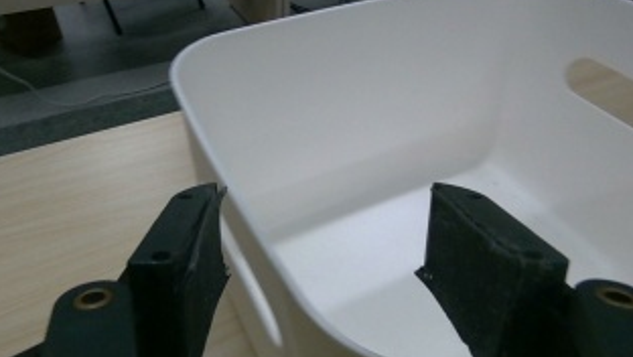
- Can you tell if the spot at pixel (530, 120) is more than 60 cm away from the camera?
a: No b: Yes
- a
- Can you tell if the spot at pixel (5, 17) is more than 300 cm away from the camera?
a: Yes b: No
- b
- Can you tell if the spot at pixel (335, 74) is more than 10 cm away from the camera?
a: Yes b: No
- a
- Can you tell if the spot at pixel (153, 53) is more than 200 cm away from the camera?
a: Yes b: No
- b
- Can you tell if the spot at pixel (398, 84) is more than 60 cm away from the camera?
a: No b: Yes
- a
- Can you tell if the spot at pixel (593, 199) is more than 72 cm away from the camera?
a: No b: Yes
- a
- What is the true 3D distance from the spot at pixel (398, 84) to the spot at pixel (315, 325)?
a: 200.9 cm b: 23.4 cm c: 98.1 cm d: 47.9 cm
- b
